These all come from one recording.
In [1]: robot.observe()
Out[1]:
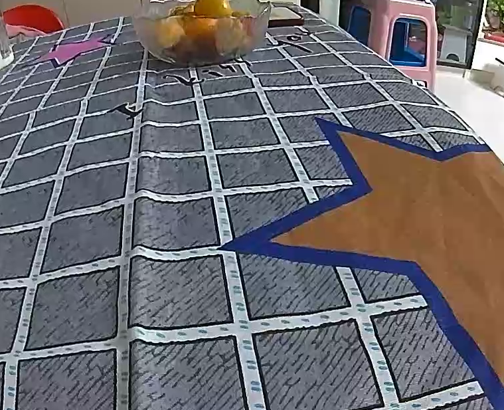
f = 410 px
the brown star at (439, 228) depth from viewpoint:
17 centimetres
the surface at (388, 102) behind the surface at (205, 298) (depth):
13 centimetres
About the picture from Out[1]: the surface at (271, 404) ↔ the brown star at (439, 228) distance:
11 centimetres
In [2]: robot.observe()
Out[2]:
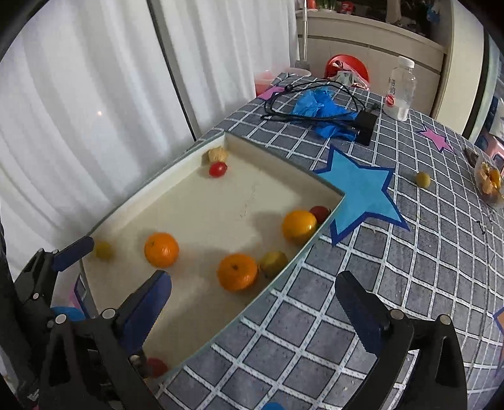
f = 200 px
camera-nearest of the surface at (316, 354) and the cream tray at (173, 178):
the surface at (316, 354)
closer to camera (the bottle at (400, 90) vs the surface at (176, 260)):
the surface at (176, 260)
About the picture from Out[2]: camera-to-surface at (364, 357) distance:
12 centimetres
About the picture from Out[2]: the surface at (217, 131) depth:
35 centimetres
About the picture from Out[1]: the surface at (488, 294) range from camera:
14 centimetres
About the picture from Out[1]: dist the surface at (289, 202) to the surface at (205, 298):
7 centimetres
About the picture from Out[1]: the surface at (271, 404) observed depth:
11 centimetres
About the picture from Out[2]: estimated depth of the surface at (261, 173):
27 centimetres
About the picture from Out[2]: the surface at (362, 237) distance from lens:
20 centimetres
